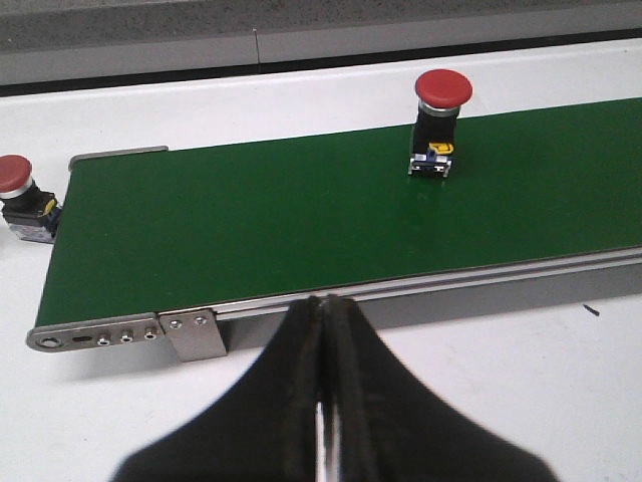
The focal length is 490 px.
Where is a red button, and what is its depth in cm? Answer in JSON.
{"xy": [444, 89], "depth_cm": 33.6}
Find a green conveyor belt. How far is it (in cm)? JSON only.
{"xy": [175, 230], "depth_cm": 35.4}
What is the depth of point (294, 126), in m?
0.53
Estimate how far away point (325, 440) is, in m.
0.16
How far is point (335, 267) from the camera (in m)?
0.33
